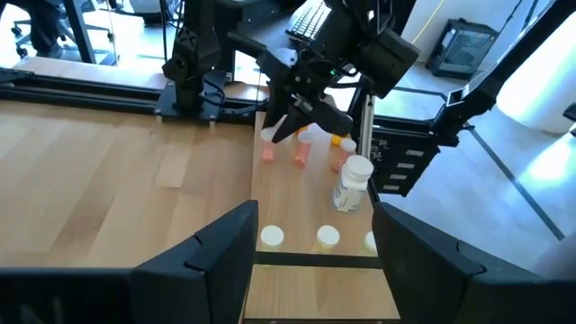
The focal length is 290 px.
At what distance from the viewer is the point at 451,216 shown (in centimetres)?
159.6

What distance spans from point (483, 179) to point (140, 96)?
2031mm

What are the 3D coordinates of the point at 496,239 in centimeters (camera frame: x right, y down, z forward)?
(108.3, 39.4, 151.6)

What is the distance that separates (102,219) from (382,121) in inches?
23.83

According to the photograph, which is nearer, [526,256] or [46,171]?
[46,171]

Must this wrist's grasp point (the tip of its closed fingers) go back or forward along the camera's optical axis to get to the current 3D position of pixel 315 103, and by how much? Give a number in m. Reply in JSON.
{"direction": "forward", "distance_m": 0.297}

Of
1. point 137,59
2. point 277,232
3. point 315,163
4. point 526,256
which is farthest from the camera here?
point 137,59

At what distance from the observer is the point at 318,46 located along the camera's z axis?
38.8 cm

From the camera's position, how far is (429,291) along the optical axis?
70 millimetres

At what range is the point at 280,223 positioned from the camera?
425mm

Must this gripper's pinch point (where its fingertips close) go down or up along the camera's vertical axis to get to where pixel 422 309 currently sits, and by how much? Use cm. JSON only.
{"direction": "down", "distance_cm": 1.8}

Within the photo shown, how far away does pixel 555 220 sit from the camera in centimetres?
168.6

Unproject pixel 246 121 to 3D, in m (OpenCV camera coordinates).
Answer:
(-0.096, -0.093, 0.635)

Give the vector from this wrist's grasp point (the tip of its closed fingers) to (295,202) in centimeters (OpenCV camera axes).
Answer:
(-0.2, 3.9, 34.8)

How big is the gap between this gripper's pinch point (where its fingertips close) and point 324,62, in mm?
319

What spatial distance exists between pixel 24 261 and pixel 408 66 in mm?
555

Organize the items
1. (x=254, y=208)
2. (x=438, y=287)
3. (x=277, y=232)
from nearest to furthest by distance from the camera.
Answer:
(x=438, y=287)
(x=254, y=208)
(x=277, y=232)

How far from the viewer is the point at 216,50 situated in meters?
0.549

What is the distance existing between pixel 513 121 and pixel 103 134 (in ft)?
10.169

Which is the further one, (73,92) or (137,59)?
(137,59)

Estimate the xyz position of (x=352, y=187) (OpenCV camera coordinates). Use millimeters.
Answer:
(88, 32, 415)

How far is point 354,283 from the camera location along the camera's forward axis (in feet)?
1.233

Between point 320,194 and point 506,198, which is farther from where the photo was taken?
point 506,198

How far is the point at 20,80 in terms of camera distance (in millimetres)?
567

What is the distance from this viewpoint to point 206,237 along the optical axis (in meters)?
0.073

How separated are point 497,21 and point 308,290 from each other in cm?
347.2

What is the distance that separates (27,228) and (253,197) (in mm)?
314
